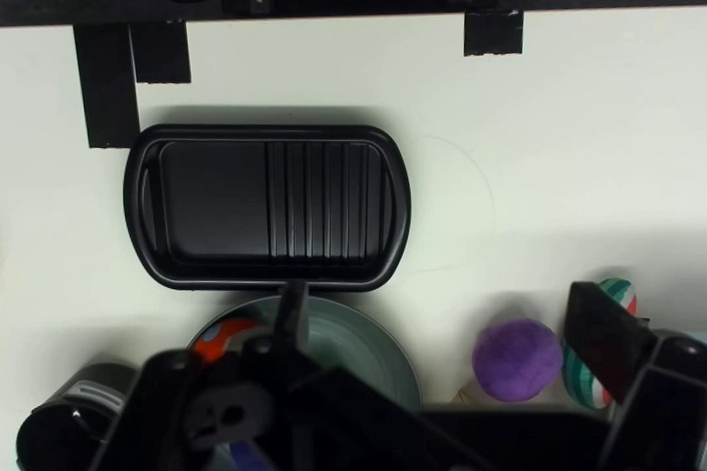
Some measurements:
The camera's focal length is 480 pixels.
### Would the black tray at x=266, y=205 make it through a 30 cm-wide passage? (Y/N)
Y.

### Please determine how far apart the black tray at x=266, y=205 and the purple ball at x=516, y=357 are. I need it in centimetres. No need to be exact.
I get 27 cm.

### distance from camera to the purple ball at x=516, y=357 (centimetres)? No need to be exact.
The depth is 43 cm.

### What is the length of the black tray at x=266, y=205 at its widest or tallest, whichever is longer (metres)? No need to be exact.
0.26 m end to end.

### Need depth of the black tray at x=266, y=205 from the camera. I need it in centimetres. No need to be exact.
46 cm, roughly.

